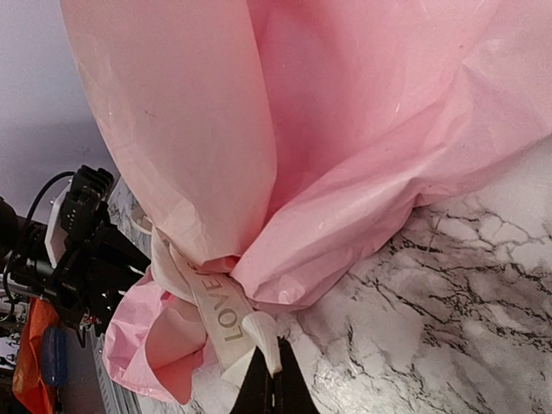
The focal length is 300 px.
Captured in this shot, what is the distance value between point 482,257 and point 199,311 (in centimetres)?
13.6

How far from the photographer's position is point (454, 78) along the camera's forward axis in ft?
0.236

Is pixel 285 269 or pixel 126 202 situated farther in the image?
pixel 126 202

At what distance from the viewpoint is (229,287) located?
14.5 cm

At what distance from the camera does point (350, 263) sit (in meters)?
0.144

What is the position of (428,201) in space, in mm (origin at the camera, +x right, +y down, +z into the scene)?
(73, -2, 124)

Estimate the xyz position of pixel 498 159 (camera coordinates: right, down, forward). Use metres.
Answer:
(0.064, -0.013, 0.066)

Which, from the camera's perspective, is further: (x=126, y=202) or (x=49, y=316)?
(x=49, y=316)

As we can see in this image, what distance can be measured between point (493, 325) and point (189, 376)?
157 millimetres

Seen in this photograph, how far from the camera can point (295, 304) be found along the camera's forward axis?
14.6 centimetres

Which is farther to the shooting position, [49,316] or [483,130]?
[49,316]

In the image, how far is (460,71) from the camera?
7.0cm

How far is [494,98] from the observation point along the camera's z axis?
6.3 centimetres

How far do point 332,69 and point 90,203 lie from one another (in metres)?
0.170

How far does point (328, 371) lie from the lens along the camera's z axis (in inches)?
5.60

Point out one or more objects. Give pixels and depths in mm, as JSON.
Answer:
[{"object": "ribbon", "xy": [223, 317], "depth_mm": 139}]

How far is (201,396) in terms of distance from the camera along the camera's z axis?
199mm

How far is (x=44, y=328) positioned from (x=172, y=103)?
2.662ft
